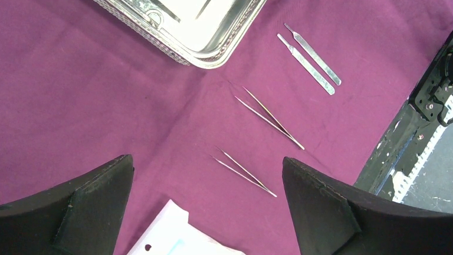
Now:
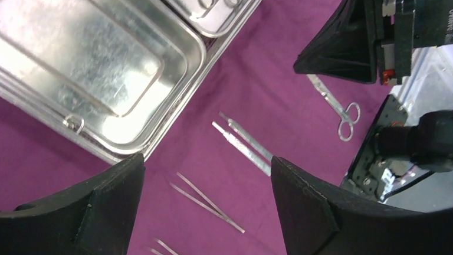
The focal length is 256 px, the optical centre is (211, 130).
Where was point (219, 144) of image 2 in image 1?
[283, 59]
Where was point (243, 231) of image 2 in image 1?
[303, 148]
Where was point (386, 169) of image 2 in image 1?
[451, 95]
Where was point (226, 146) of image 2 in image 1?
[290, 60]
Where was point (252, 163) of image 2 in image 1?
[315, 80]
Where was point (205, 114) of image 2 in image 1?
[271, 25]
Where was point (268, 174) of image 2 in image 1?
[329, 93]
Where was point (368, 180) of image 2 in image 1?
[431, 105]
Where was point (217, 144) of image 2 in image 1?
[281, 58]
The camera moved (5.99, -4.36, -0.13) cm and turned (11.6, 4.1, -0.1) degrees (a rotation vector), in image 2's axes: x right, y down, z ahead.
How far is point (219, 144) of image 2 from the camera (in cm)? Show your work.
In image 1: (283, 59)
Lens distortion: small
With the camera's turn undone = (283, 59) rotated by (-11.6, -4.1, 0.1) degrees = (262, 113)
Disparity in x = 262 - 219 = 43 px
Pixels from centre = 262 - 211 = 51 px
Depth = (focal length * move right - pixels from centre * move ahead) / disparity = (256 * 5.99 - 51 * (-0.13)) / 43 = (1533.44 - (-6.63)) / 43 = 1540.07 / 43 = 35.8 cm
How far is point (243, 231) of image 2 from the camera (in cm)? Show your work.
In image 1: (303, 148)
Lens distortion: small
With the camera's turn undone = (303, 148) rotated by (-11.6, -4.1, 0.1) degrees = (286, 201)
Disparity in x = 286 - 243 = 43 px
Pixels from centre = 286 - 211 = 75 px
Depth = (focal length * move right - pixels from centre * move ahead) / disparity = (256 * 5.99 - 75 * (-0.13)) / 43 = (1533.44 - (-9.75)) / 43 = 1543.19 / 43 = 35.9 cm
